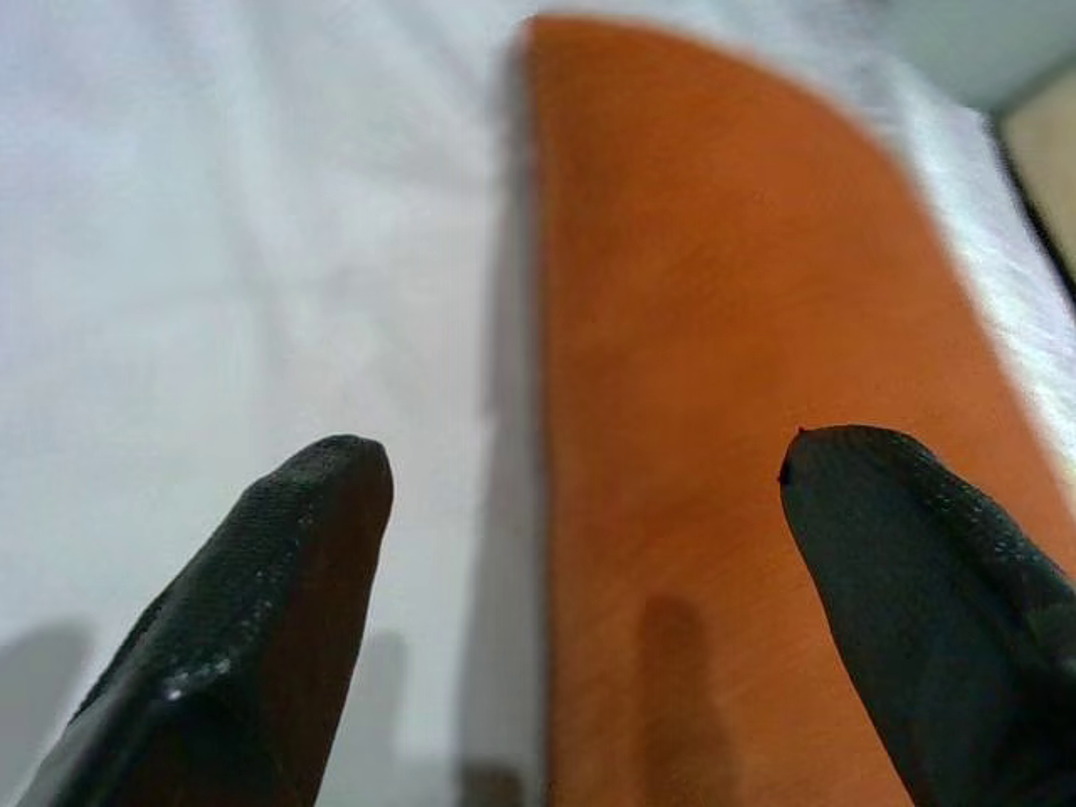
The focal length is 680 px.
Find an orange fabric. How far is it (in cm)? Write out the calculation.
Pixel: (748, 281)
Endpoints: (548, 417), (1017, 401)
Size in pixels = sqrt((1017 - 548)**2 + (417 - 401)**2) = 469 px
Real size ~ 17.3 cm
Depth = focal length * real size / size in pixels = 680 * 17.3 / 469 = 25.1 cm
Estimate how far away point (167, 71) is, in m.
0.227
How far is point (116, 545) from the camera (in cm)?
16.3
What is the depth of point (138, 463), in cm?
17.4
